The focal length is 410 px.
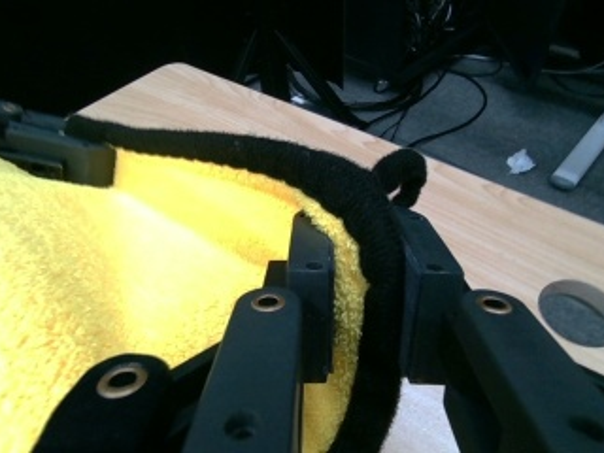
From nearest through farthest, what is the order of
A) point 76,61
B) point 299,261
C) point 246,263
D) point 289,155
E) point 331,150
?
point 299,261 < point 289,155 < point 246,263 < point 331,150 < point 76,61

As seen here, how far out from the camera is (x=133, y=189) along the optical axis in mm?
184

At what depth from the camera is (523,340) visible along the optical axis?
6.0cm

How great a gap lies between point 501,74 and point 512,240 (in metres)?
1.551

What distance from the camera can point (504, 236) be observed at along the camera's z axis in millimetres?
304

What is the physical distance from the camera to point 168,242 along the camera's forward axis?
164mm

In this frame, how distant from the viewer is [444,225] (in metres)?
0.319

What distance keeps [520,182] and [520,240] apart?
101.0 centimetres

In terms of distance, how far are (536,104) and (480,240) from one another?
139.7 centimetres

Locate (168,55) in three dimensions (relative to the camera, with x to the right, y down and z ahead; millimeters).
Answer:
(-402, -520, 1262)

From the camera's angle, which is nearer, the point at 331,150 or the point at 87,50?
the point at 331,150

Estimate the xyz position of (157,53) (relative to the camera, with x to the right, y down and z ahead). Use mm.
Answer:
(-427, -514, 1237)

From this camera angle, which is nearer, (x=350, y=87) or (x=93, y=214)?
(x=93, y=214)

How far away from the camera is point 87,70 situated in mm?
1135

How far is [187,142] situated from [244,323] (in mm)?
108

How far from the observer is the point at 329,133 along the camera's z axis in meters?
0.417

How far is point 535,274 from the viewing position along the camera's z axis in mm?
279

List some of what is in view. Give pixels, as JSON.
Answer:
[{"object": "towel", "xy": [65, 284]}]
